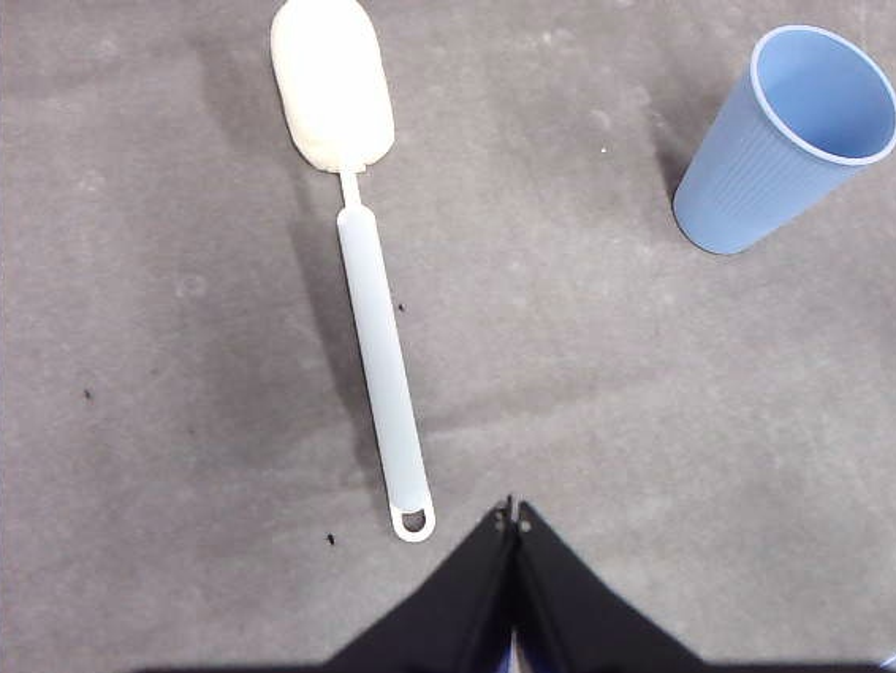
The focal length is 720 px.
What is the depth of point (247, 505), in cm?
31.8
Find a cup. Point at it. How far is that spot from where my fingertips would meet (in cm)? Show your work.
Where the fingertips would meet: at (518, 553), depth ≈ 12.3 cm
Cup: at (811, 114), depth ≈ 38.5 cm
Forward = object depth - fingertip depth = 38.5 - 12.3 = 26.2 cm
Right of the fingertips ≈ 15.8 cm
Down from the fingertips ≈ -17.2 cm
Total distance = √(forward² + right² + down²) = √(26.2² + 15.8² + (-17.2)²) = 35.1 cm
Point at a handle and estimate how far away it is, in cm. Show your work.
Location: (407, 483)
Edge pixels: (355, 203), (417, 541)
Apparent size = √((417 - 355)² + (541 - 203)²) = 344 px
Physical size ≈ 16.8 cm
Distance = focal length · physical size / apparent size = 720 · 16.8 / 344 = 35.2 cm
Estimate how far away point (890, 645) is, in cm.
37.3
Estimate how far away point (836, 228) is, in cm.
47.1
